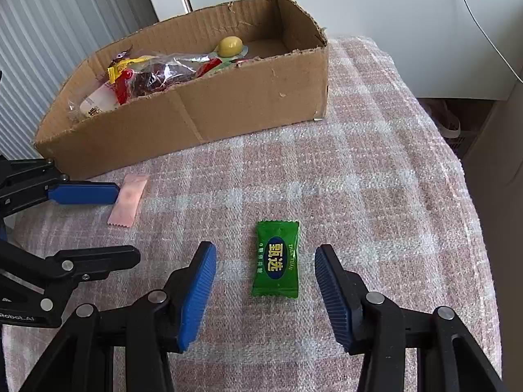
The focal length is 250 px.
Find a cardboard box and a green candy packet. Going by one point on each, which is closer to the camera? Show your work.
Cardboard box: pixel (281, 88), depth ~ 15.6 cm
Green candy packet: pixel (276, 278), depth ~ 12.6 cm
Comparison: 12.6 < 15.6
Answer: green candy packet
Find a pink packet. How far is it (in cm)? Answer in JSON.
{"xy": [124, 210], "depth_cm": 16.8}
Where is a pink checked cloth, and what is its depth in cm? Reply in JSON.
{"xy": [371, 182], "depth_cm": 15.2}
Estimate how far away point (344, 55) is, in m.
0.235
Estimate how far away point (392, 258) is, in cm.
12.3
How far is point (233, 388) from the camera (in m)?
0.099
